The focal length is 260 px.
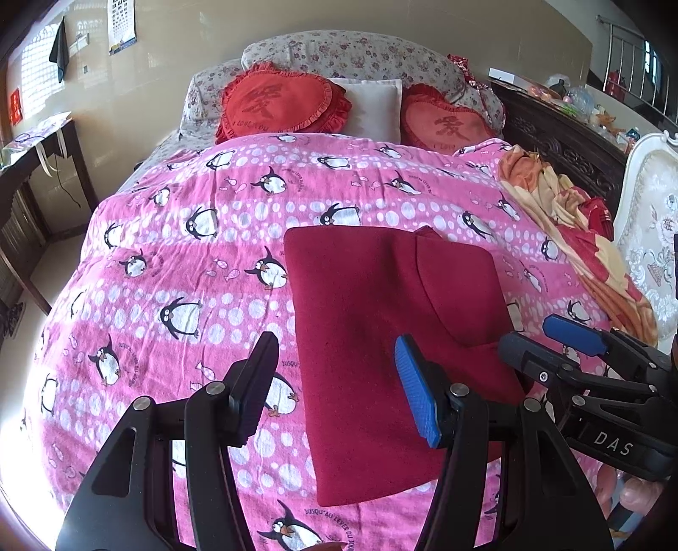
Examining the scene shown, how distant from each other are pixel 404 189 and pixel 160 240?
0.352 m

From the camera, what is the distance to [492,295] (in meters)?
0.208

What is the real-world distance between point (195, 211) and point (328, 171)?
7.79 inches

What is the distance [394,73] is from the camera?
727 mm

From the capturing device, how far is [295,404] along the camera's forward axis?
204 millimetres

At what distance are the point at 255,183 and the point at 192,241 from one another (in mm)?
119

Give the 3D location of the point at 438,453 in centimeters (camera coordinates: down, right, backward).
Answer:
(11.5, 6.7, -13.3)

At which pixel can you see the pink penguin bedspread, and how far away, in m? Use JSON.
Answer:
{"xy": [169, 276], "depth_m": 0.272}

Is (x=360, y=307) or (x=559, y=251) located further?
(x=559, y=251)

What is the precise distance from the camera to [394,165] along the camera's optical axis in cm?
36.8

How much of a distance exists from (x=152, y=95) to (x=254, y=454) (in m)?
1.523

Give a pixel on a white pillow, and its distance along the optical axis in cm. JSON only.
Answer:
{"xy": [373, 106], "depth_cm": 69.1}

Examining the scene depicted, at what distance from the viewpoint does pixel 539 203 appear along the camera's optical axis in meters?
0.434

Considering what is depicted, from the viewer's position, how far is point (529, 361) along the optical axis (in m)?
0.101

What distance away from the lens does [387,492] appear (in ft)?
0.412

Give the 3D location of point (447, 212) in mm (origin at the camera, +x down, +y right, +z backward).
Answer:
(-87, 149, -319)

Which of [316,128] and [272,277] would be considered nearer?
[272,277]

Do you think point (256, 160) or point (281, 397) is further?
point (256, 160)

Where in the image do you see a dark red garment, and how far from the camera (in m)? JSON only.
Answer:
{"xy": [382, 338], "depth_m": 0.188}

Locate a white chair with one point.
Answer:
(652, 237)

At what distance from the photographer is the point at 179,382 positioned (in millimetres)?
203
